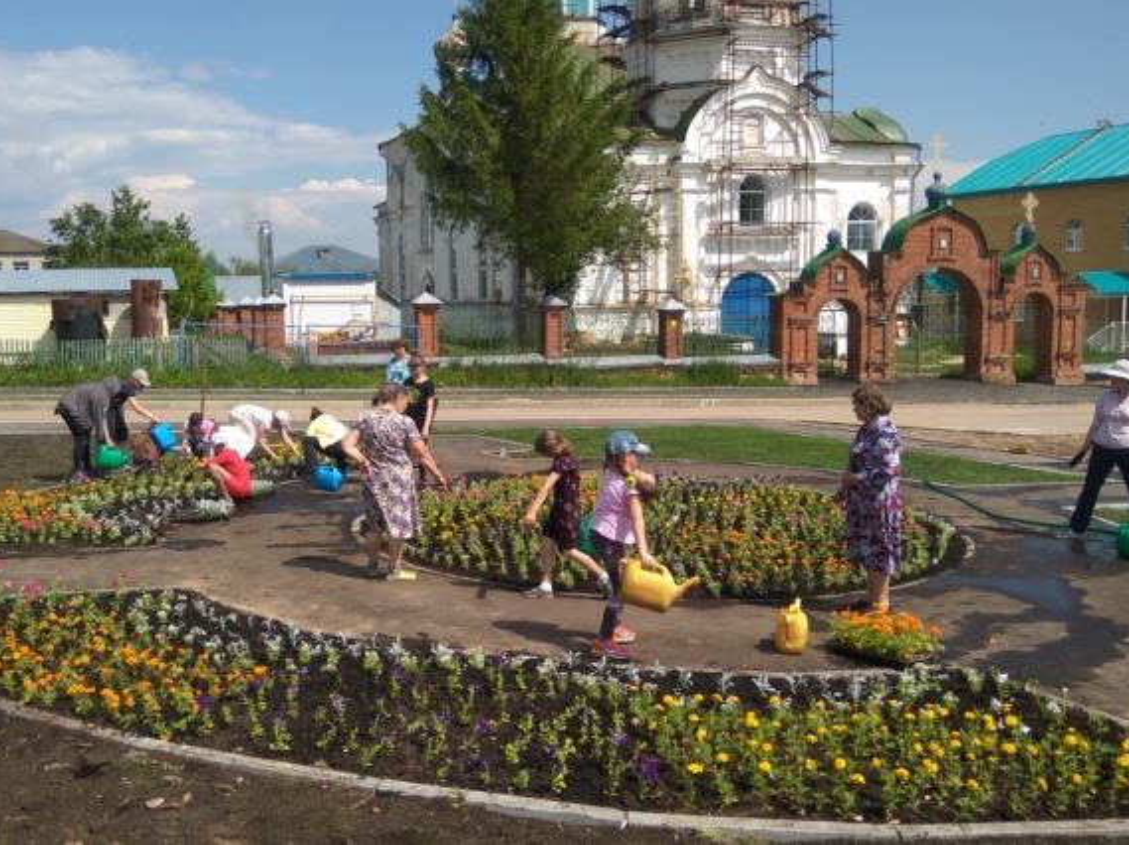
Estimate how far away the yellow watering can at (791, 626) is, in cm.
793.4
